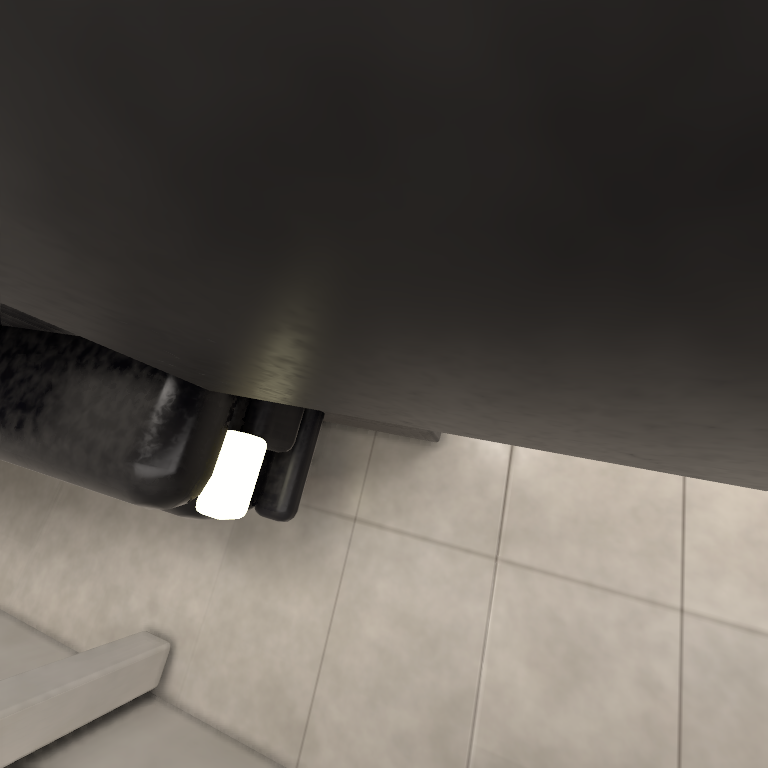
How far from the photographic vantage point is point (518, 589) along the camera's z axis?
138.1 cm

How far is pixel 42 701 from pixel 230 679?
2.053ft

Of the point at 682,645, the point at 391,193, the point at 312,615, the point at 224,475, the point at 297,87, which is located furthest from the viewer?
the point at 312,615

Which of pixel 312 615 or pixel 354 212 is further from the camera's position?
pixel 312 615

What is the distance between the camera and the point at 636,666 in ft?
4.019

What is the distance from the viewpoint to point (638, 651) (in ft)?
4.053

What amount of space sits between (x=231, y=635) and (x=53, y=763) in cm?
59.7

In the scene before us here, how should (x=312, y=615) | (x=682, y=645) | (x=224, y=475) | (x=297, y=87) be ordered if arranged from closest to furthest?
(x=297, y=87) → (x=224, y=475) → (x=682, y=645) → (x=312, y=615)

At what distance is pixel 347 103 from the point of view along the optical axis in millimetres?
119

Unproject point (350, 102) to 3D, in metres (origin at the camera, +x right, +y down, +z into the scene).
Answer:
(-0.011, -0.090, 0.118)

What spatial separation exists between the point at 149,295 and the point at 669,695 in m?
1.773

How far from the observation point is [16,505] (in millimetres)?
2191

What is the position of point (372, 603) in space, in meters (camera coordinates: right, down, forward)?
(-0.047, 0.892, 1.502)

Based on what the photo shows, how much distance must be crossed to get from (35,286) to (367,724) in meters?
1.719

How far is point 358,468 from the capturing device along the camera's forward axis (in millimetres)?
1695

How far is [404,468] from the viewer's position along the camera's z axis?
1.638 metres

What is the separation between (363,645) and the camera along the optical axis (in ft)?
4.800

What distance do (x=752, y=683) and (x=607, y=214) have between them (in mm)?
1759

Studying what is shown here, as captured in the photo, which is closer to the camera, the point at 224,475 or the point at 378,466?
the point at 224,475

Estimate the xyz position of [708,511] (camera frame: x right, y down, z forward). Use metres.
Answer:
(1.143, 0.449, 1.301)

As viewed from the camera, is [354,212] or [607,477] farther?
[607,477]

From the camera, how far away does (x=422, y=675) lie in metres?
1.379

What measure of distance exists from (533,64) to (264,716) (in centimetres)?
204.5
